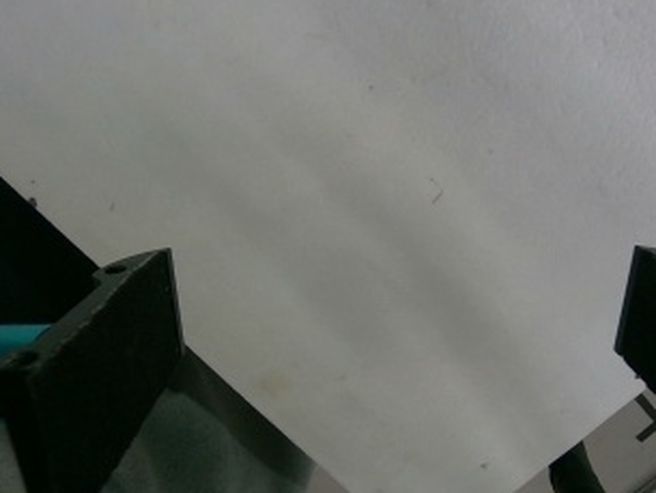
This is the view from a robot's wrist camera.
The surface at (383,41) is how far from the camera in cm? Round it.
15
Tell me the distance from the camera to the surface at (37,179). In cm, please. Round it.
16
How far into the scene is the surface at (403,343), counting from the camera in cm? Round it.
17
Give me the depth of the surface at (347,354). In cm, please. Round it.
17
